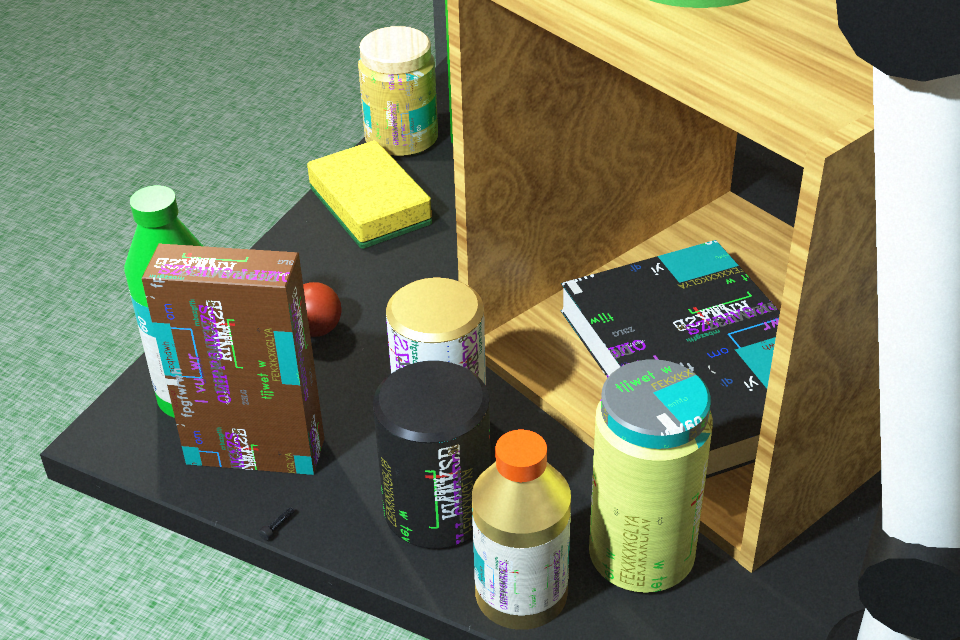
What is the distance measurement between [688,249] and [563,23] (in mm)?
340

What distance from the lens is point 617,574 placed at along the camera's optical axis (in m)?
0.86

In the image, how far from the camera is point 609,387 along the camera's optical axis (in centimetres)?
80.1

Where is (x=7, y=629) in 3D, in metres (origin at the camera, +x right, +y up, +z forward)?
(-0.650, -0.426, 1.853)

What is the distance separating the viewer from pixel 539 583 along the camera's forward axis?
2.703ft

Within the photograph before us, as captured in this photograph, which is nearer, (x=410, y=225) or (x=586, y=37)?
(x=586, y=37)

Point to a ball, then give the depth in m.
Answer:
(321, 308), 1.038 m

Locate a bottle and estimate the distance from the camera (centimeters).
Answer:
[521, 534], 79.1 centimeters

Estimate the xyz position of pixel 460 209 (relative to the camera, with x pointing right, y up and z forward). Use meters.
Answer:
(-0.014, 0.079, 0.961)

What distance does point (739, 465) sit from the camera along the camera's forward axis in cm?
93.7

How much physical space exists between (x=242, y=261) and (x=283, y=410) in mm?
114

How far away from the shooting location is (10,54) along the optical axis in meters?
3.04

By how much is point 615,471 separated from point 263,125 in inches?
83.60

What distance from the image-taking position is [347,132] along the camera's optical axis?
277.3cm

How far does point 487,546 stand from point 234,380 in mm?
214

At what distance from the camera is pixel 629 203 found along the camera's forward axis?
1.09m

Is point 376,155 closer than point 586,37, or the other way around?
point 586,37

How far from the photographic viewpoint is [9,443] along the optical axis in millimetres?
2122

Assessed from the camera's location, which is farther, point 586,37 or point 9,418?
point 9,418
